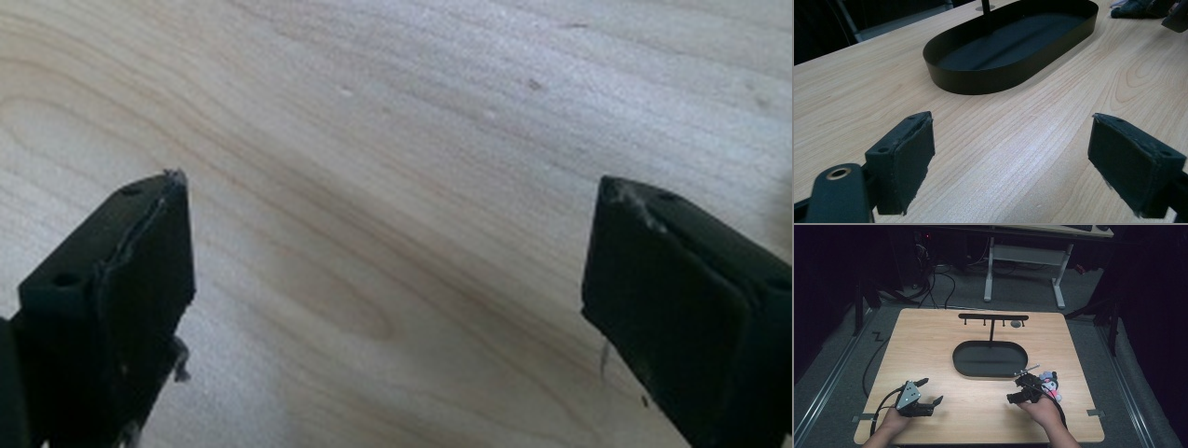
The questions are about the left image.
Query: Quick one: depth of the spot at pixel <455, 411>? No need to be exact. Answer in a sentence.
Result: It's about 5 inches away.
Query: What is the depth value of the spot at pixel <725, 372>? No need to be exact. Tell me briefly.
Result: About 3 inches.
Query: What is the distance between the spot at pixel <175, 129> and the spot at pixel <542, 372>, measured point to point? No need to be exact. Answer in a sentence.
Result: I'd say 4 inches.
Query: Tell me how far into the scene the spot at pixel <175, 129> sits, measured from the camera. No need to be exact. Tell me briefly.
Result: 5 inches, roughly.
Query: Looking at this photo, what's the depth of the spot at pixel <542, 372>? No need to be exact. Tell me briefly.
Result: Roughly 5 inches.
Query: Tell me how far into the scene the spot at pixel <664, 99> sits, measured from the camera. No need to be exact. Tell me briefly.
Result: Maybe 5 inches.
